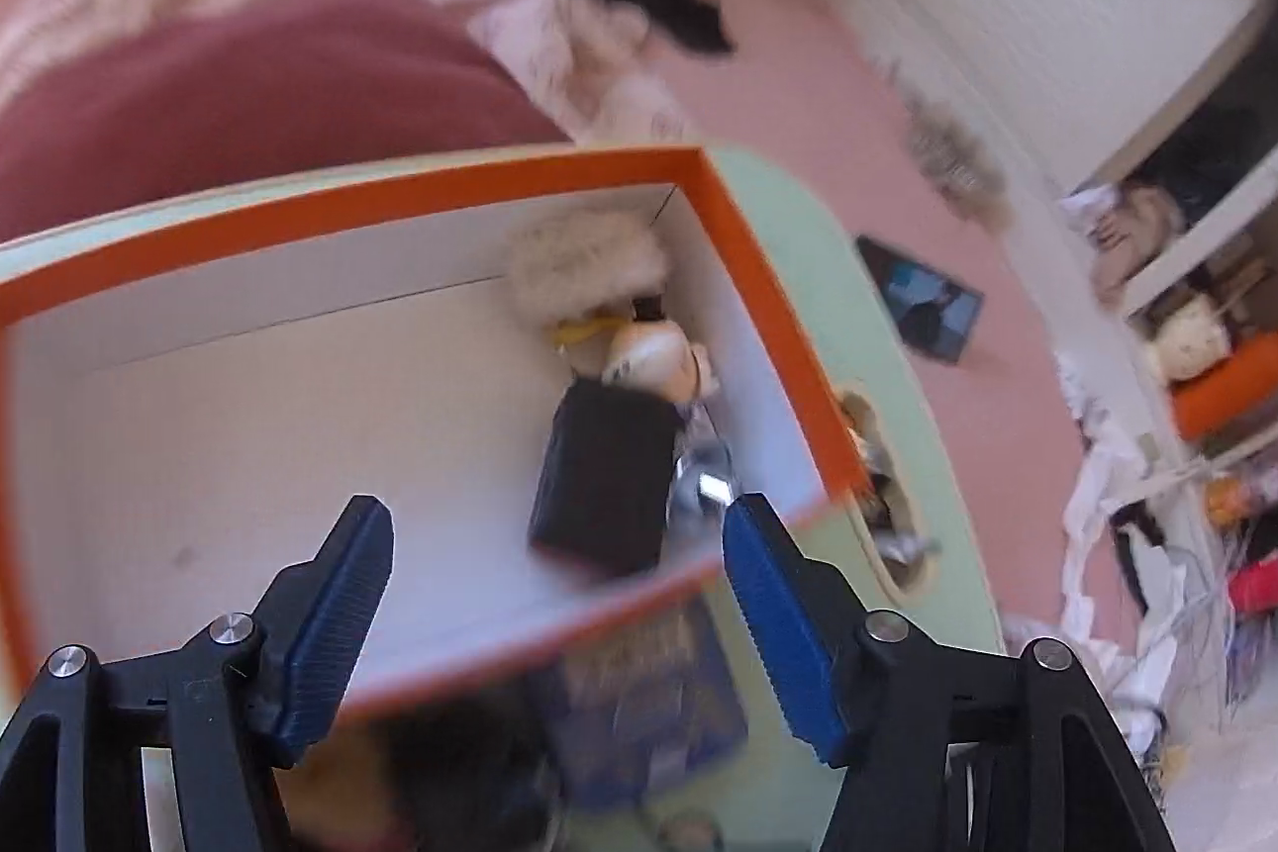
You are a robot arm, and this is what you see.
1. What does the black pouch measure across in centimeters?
About 3.8 centimeters, judging by the image.
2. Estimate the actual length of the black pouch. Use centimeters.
Somewhere around 5.5 centimeters.
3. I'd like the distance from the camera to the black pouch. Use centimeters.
I'd estimate 17.3 centimeters.
